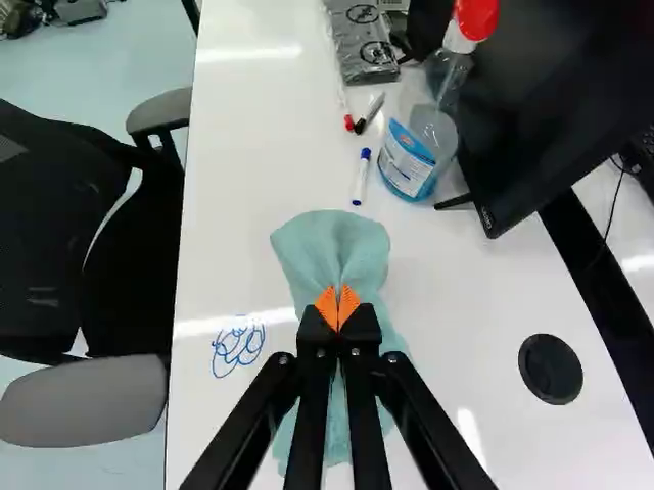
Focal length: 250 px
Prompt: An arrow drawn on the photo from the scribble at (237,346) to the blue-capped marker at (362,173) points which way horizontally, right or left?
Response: right

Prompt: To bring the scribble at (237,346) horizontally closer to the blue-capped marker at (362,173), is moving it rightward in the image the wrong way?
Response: no

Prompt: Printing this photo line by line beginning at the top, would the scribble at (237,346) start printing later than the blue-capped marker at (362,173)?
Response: yes

